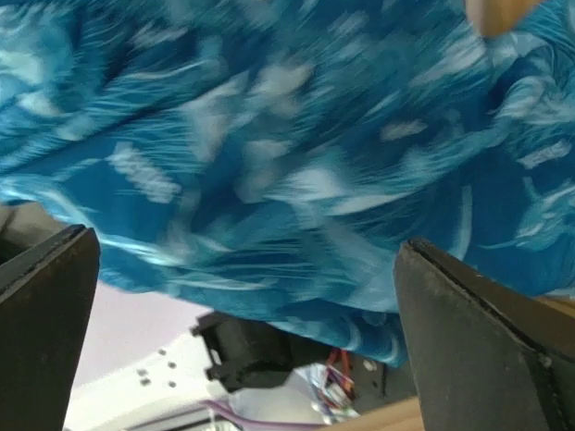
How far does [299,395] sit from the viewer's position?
2.498 ft

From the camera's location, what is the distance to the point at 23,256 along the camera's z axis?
0.12 m

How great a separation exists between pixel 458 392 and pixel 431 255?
0.03m

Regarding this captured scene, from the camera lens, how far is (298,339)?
62.9 cm

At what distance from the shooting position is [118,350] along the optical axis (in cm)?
90.6

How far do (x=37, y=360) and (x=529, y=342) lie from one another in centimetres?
8.4

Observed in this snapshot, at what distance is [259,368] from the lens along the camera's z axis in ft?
1.93

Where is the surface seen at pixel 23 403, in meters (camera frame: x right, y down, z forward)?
(-0.047, 0.033, 0.105)

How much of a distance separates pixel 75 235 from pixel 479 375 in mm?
90

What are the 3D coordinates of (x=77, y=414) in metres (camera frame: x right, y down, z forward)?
(-0.203, 0.192, 0.574)

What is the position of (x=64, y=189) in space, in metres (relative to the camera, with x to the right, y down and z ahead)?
(-0.080, -0.009, 0.208)

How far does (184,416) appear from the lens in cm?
97.9

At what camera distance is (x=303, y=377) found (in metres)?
0.76

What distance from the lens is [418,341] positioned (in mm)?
130

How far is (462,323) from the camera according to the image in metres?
0.10
